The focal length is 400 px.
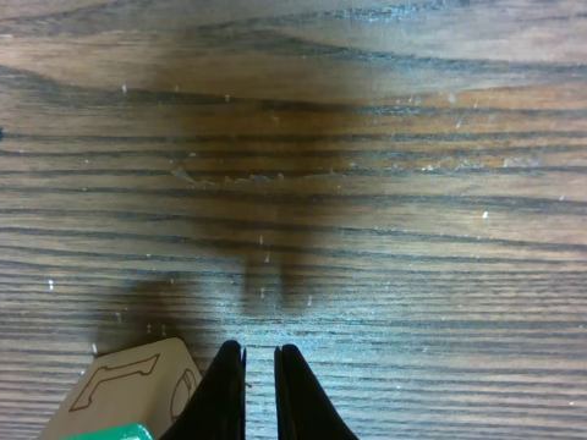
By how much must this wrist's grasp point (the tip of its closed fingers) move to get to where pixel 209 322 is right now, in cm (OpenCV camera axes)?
(-1.8, -0.6, 1.5)

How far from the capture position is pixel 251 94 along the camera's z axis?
0.090 metres

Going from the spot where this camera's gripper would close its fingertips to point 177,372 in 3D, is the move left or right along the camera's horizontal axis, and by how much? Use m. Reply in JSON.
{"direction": "left", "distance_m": 0.025}

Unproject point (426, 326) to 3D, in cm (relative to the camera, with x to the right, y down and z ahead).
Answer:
(3.6, 2.9, 11.0)

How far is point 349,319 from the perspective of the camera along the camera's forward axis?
0.359 ft

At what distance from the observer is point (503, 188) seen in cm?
9.8

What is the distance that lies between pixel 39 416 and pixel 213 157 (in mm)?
103

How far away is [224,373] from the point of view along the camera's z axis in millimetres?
74

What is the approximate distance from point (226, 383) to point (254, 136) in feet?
0.178

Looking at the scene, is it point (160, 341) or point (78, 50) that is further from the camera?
point (160, 341)

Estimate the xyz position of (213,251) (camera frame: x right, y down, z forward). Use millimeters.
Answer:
(-21, 8, 103)

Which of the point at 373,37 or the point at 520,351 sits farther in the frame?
the point at 520,351

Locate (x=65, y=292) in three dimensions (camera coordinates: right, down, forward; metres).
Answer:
(-0.064, 0.020, 0.107)

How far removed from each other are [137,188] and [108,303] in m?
0.035

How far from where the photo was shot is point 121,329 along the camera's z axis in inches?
4.35

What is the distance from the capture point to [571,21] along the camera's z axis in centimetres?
8.6

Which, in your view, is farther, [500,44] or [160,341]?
[160,341]

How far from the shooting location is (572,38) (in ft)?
0.286

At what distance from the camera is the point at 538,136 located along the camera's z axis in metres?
0.094

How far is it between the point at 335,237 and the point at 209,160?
3.7 centimetres

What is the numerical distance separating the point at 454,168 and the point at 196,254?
0.067 meters

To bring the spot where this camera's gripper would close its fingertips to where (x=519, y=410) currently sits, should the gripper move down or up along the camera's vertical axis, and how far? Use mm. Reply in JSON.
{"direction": "down", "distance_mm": 21}

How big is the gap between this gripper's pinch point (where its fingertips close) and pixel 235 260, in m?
0.027

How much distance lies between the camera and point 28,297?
107 millimetres

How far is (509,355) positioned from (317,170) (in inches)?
2.96
